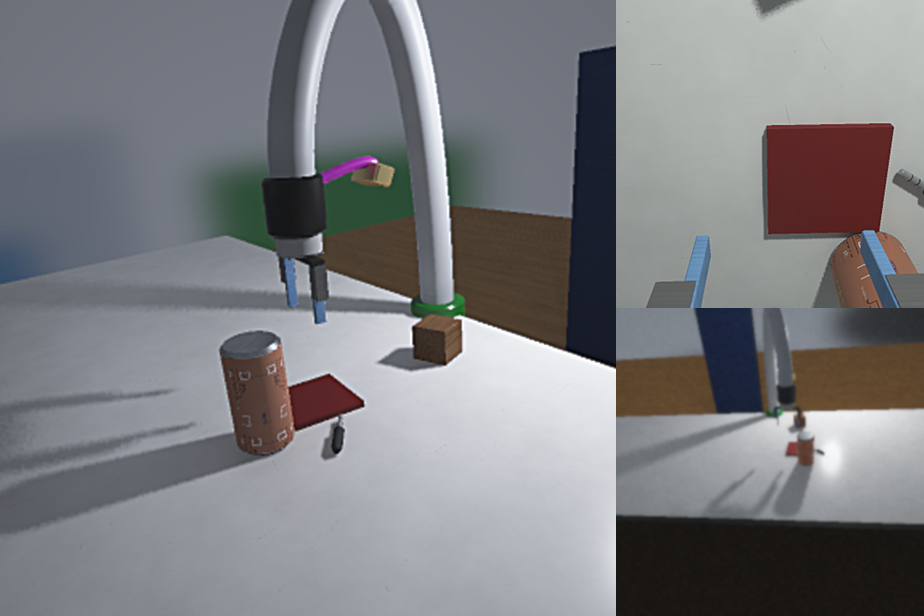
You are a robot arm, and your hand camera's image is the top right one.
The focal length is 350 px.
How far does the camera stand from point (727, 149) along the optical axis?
0.267 metres

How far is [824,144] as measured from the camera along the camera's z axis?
258 millimetres

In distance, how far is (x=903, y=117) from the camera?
260 millimetres

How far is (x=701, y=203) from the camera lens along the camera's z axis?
0.286 meters

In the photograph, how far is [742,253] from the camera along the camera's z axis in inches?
12.11

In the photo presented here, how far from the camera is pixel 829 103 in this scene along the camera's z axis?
0.254 m

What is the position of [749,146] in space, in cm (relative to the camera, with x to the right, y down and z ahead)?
(-1.6, -0.5, 26.6)

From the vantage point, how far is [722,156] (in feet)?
0.883

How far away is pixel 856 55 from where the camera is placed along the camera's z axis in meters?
0.241

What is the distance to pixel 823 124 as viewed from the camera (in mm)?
260
